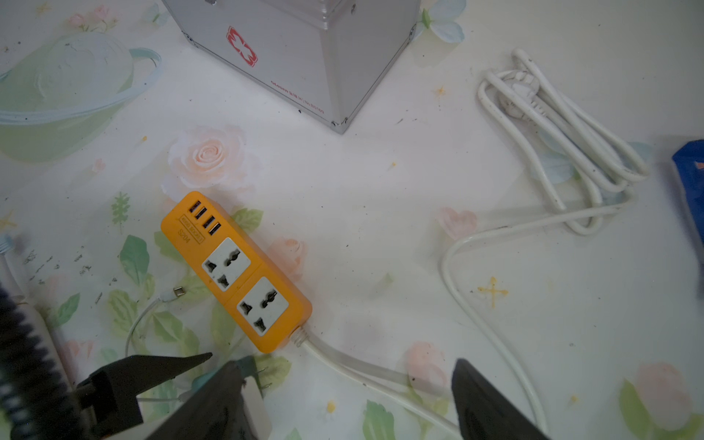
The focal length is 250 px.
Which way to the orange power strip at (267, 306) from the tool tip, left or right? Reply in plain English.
Left for the orange power strip at (267, 306).

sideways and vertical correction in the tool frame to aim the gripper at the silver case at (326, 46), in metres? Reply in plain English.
Go 0.017 m left and 0.121 m up.

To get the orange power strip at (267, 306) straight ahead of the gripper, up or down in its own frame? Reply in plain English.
It's down.

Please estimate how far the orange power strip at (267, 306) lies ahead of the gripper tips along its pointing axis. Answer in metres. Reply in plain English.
0.097 m along the approach axis.

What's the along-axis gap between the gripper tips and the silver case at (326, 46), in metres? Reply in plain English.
Around 0.165 m to go.

